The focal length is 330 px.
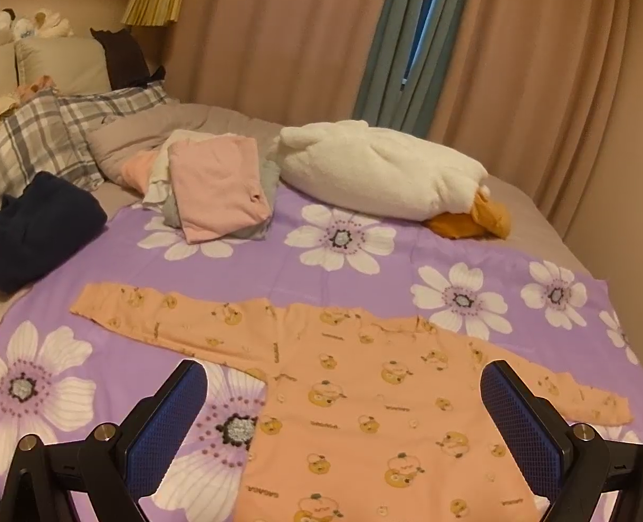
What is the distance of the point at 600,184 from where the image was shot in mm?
1193

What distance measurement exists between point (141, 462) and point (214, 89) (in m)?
1.68

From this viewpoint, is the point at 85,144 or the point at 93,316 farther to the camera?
the point at 85,144

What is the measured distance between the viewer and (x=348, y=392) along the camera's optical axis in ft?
1.32

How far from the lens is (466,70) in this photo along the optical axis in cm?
118.0

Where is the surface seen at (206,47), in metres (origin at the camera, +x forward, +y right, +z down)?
(1.283, -0.582, -1.041)

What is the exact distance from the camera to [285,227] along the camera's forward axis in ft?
2.51

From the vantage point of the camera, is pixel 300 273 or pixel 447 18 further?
pixel 447 18

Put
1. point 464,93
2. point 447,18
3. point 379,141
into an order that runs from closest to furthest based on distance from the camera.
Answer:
point 379,141 < point 447,18 < point 464,93

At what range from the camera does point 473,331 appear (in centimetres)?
56.4

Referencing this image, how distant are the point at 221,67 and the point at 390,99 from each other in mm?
825

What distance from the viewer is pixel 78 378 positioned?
31.3 centimetres

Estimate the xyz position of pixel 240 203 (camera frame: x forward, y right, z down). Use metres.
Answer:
(0.678, -0.173, -0.122)

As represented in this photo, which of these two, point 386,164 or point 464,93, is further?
point 464,93

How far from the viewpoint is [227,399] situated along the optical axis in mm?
359

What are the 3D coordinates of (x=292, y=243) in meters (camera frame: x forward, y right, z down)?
(0.717, -0.064, -0.039)

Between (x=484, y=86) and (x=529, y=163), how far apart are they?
0.45 m

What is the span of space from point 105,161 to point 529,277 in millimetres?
1218

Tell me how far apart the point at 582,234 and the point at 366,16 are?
1522 millimetres

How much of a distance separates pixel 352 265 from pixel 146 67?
53.36 inches

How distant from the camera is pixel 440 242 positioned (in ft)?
2.45

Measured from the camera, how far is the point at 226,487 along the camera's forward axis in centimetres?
26.2

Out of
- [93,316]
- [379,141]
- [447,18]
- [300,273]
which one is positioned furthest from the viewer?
[447,18]
